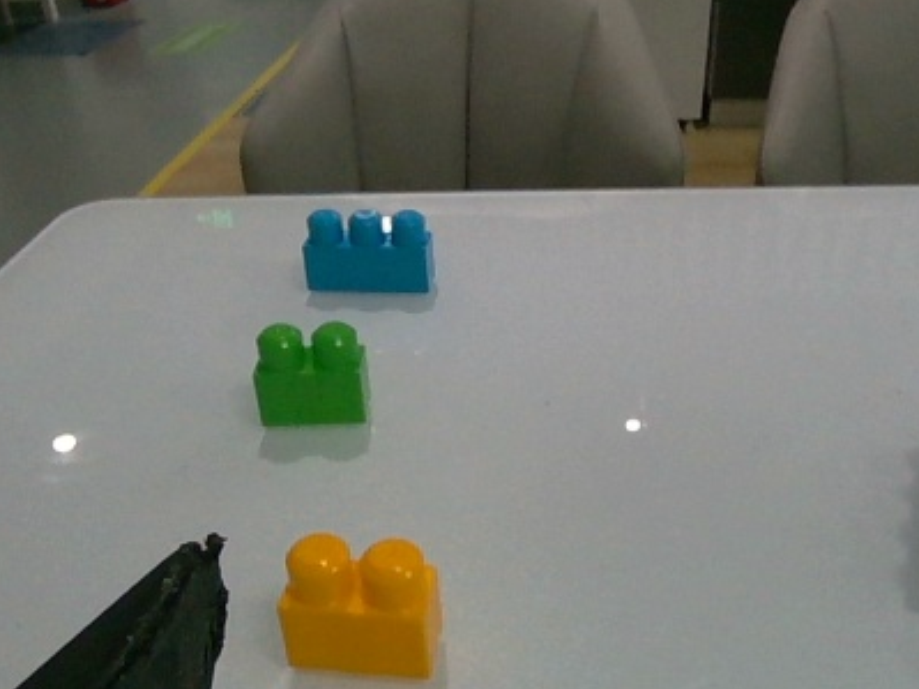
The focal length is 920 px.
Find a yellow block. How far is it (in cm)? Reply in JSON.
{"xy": [360, 607], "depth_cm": 37.7}
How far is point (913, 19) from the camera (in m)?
1.008
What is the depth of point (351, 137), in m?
1.036
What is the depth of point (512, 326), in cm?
66.1
